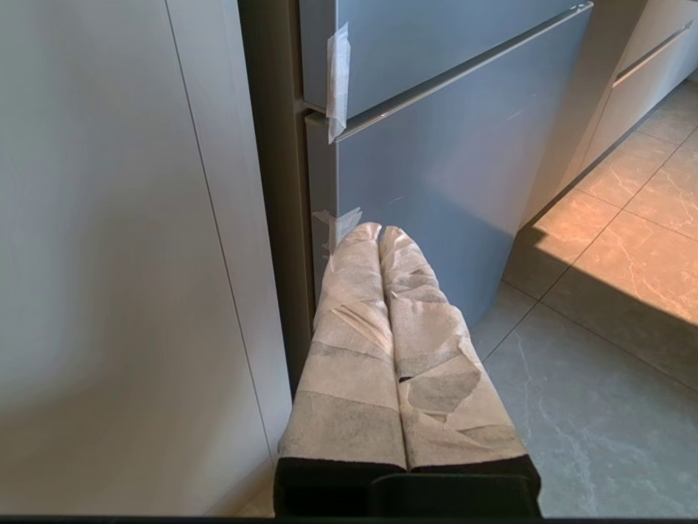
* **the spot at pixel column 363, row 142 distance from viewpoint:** 0.503 m
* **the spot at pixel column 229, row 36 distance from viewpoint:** 0.412 m
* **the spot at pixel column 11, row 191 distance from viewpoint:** 0.340 m
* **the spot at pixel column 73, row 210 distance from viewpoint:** 0.383 m
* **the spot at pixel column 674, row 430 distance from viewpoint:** 1.112 m
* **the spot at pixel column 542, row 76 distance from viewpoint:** 0.781 m
